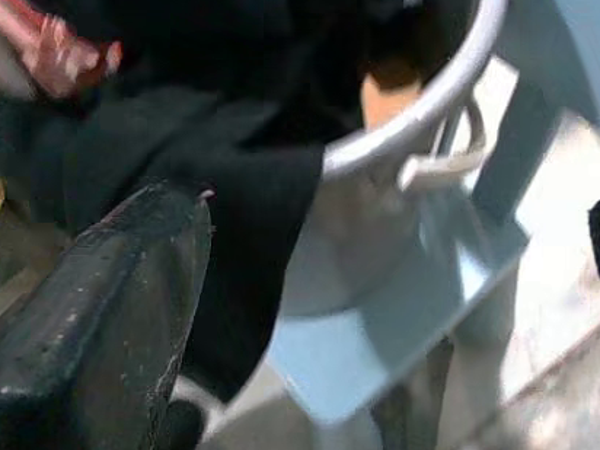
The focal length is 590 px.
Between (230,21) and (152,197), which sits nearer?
(152,197)

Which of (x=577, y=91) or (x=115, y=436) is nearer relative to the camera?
(x=115, y=436)

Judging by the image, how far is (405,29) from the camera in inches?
17.59

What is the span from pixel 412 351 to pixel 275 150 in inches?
13.73

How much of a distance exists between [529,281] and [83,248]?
85.8cm

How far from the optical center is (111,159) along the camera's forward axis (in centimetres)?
28.8

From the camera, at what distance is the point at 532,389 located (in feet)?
2.583

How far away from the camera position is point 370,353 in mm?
562

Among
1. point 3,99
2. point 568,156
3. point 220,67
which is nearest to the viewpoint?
point 220,67

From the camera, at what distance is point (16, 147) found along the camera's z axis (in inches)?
13.12

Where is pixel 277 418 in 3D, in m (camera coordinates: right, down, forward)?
(-0.028, 0.259, 0.817)

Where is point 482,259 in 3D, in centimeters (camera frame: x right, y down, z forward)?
(18.4, 3.5, 57.8)

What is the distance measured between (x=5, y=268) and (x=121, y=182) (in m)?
0.834

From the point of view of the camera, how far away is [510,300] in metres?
0.737

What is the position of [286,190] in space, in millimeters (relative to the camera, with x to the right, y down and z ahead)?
(-6, -16, 259)

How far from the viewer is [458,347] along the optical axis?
0.823 m

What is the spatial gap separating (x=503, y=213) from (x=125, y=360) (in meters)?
0.557

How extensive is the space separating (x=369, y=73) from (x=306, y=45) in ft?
0.494

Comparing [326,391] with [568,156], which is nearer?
[326,391]

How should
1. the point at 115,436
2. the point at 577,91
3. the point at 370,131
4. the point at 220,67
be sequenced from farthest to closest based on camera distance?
1. the point at 577,91
2. the point at 220,67
3. the point at 370,131
4. the point at 115,436

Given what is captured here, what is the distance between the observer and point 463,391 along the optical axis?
2.625 ft

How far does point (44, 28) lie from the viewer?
38.3cm

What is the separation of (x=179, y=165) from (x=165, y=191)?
0.180 metres
